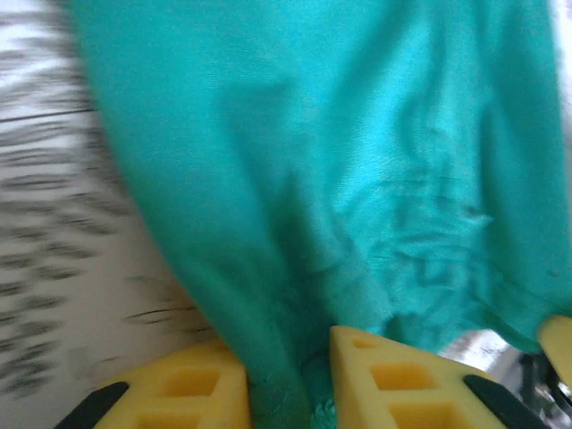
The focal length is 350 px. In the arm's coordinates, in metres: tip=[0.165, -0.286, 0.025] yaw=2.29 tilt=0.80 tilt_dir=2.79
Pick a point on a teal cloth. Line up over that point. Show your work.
Teal cloth: at (334, 161)
Going straight down, the gripper lands at: (295, 342)
Error right in the image: about 0.018 m
Error up in the image: about 0.048 m
Image right, in the arm's axes = (cos(yaw), sin(yaw)) = (cos(2.29), sin(2.29)) = (-0.659, 0.752)
Image up, in the arm's axes = (-sin(yaw), cos(yaw)) = (-0.752, -0.659)
Move = error right * image right + error up * image up = 0.018 * (-0.659, 0.752) + 0.048 * (-0.752, -0.659) = (-0.048, -0.018) m
Target = tip + move = (0.165, -0.286) + (-0.048, -0.018) = (0.117, -0.304) m
Length of the move = sqrt((-0.048)^2 + (-0.018)^2) = 0.051 m
Lined up to begin with (within 0.02 m)? 0.051 >= 0.02, so no
